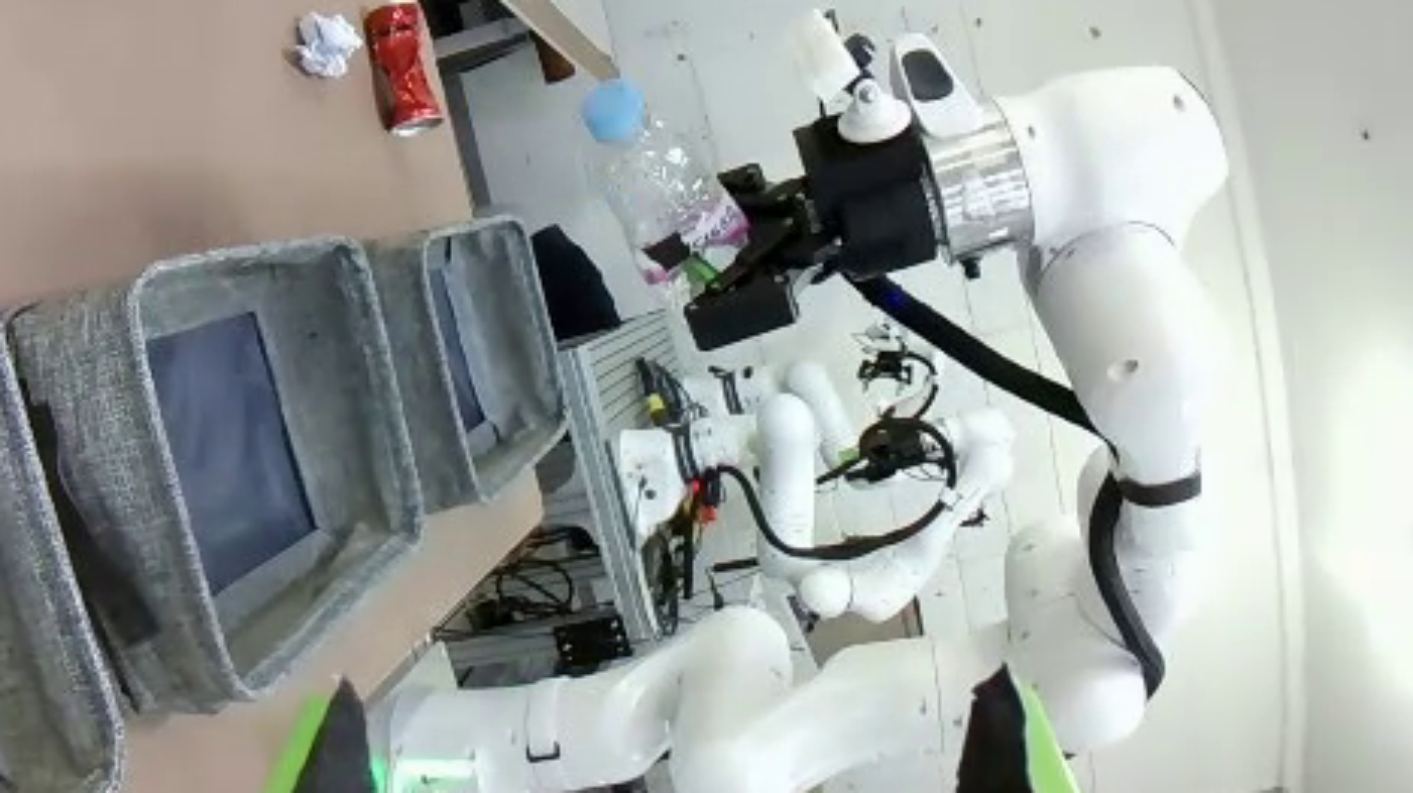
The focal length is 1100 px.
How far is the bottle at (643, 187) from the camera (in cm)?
61.0
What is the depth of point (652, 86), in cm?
360.1
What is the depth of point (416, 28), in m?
1.005
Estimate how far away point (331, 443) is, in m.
0.756
